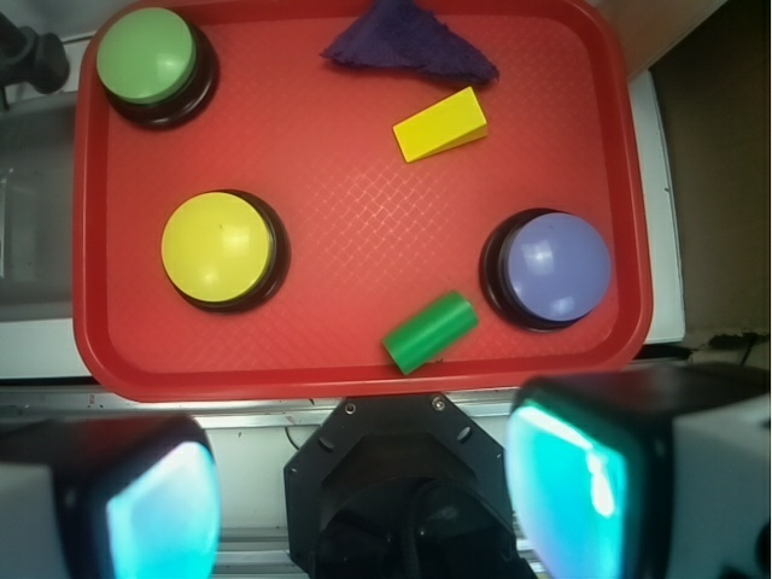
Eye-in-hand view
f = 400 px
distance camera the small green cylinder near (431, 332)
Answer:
10.0 inches
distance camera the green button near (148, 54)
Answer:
9.9 inches
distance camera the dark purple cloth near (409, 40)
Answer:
10.7 inches
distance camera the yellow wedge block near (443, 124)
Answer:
10.6 inches
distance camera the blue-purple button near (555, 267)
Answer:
9.6 inches
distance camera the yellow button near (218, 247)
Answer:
9.6 inches
